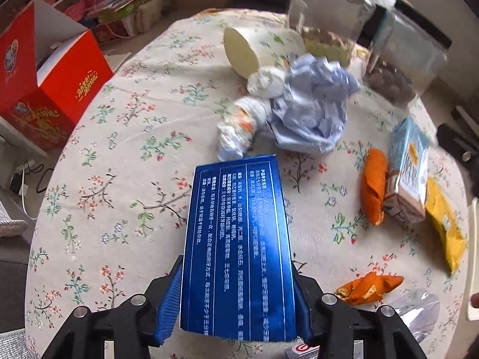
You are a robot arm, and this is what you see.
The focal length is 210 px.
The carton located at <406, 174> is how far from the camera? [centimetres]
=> About 15 cm.
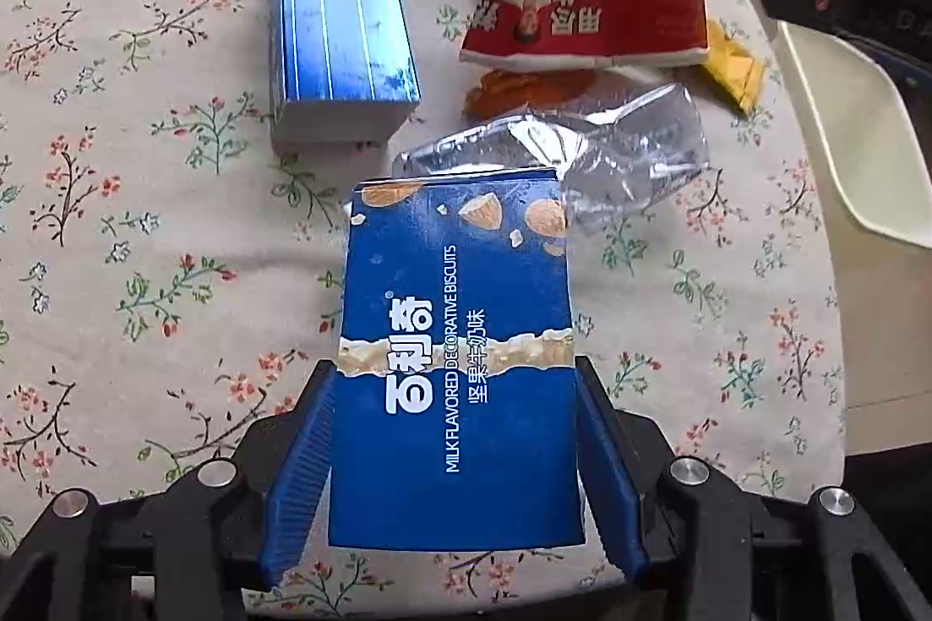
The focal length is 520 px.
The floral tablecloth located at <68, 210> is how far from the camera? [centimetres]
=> About 21 cm.
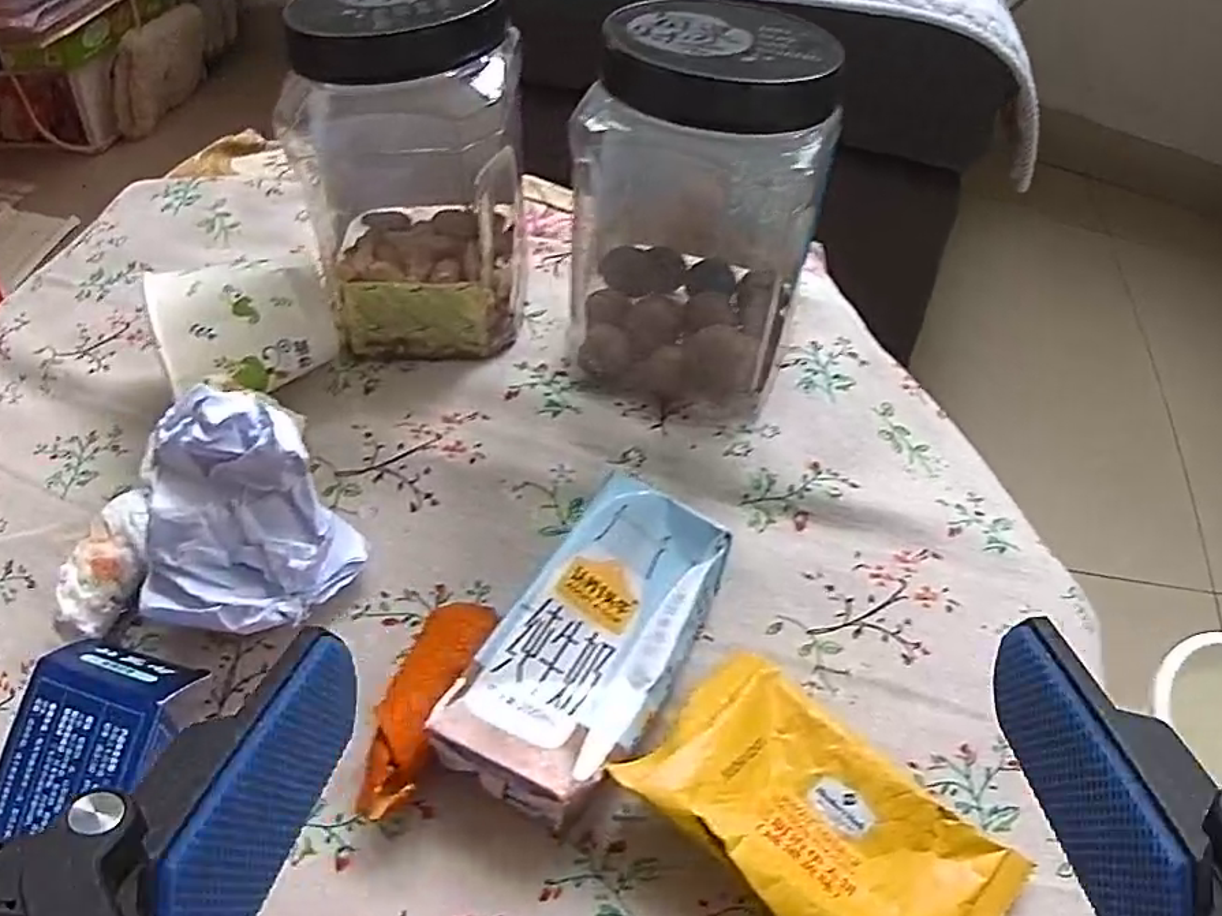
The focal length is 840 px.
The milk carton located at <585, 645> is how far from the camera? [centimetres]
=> About 27 cm.
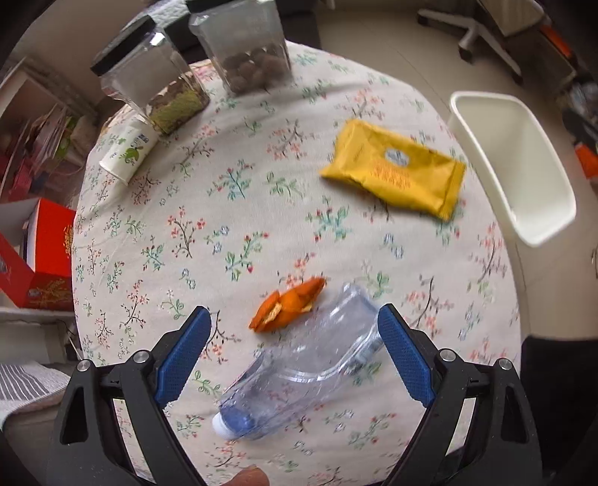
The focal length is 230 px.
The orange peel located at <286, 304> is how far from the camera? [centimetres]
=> About 18 cm.
